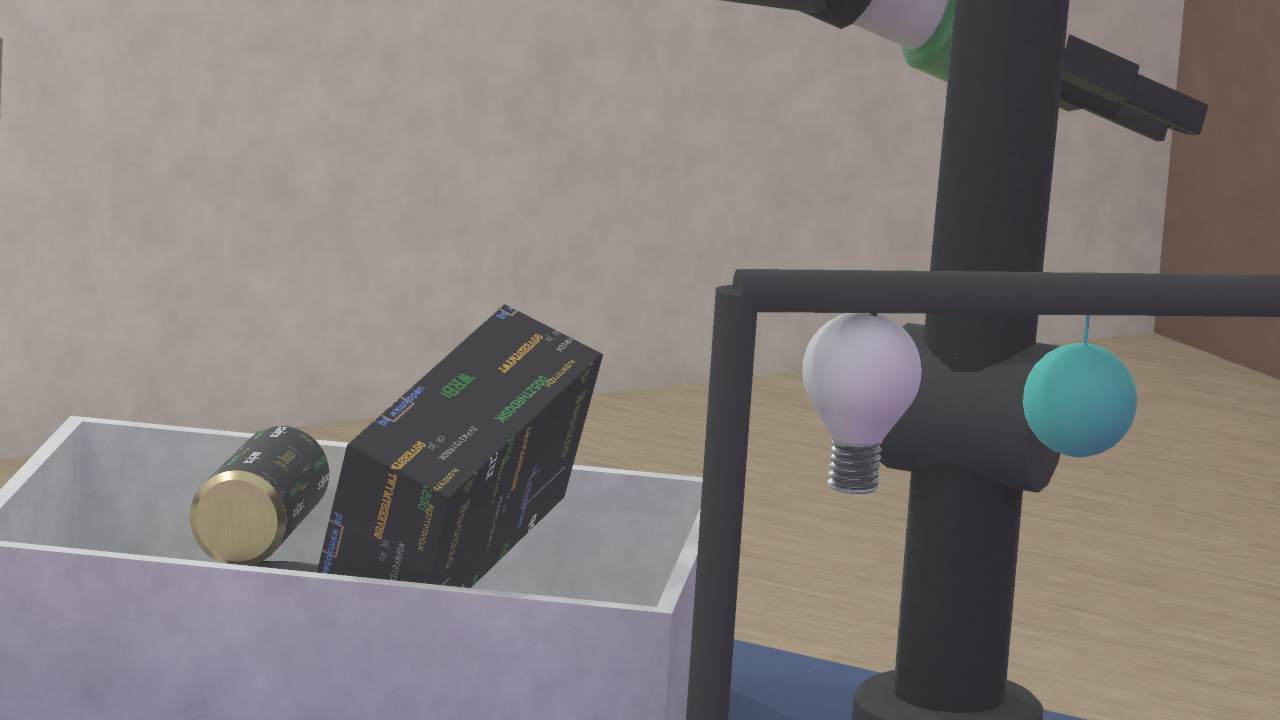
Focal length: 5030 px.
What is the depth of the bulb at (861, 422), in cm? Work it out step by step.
Real size ~ 9.2 cm
Endpoints: (861, 313), (861, 493)
Size in the image = 493 - 313 = 180 px
Distance = focal length * real size / size in the image = 5030 * 9.2 / 180 = 257.1 cm
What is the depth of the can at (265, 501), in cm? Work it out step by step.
Real size ~ 5.2 cm
Endpoints: (226, 462), (293, 529)
Size in the image = sqrt((293 - 226)**2 + (529 - 462)**2) = 95 px
Distance = focal length * real size / size in the image = 5030 * 5.2 / 95 = 275.3 cm
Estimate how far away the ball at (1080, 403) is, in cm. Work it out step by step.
Real size ~ 5.6 cm
Endpoints: (1080, 343), (1080, 456)
Size in the image = 456 - 343 = 113 px
Distance = focal length * real size / size in the image = 5030 * 5.6 / 113 = 249.3 cm
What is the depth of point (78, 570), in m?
2.621
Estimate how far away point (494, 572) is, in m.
2.856
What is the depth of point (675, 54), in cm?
674.4
